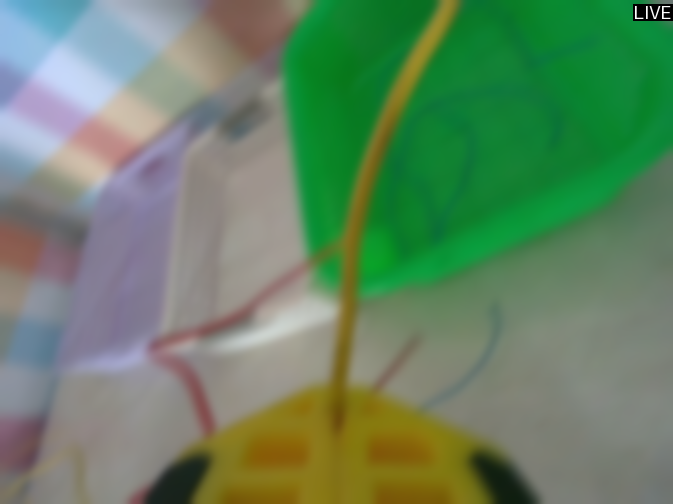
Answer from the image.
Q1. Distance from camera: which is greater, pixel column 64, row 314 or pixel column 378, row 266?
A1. Pixel column 64, row 314.

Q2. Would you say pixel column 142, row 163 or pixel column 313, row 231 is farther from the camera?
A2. Pixel column 142, row 163.

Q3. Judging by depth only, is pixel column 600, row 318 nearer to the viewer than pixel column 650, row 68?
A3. Nope.

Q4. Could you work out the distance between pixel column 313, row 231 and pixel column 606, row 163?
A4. 8.1 in.

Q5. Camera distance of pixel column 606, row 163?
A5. 8.8 in.

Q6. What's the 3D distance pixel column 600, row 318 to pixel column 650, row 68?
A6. 6.2 in.

